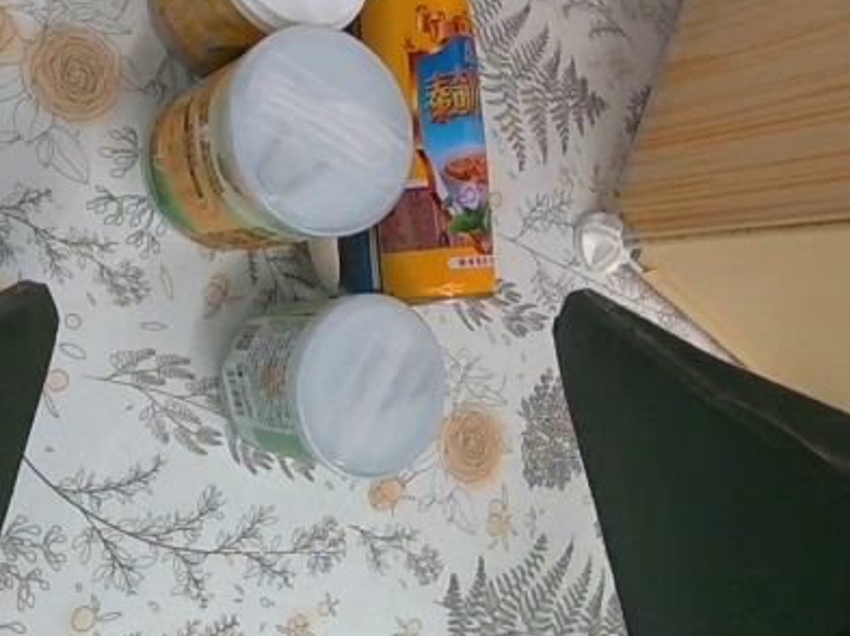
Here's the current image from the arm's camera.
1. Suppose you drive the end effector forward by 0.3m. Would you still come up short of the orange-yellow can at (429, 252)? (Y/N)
N
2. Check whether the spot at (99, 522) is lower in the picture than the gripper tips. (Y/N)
Y
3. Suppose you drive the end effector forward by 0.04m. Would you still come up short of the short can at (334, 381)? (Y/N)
Y
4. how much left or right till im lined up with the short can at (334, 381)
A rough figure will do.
0.01m to the right
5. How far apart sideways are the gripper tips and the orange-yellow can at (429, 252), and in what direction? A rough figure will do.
0.05m to the right
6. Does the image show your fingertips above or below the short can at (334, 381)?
above
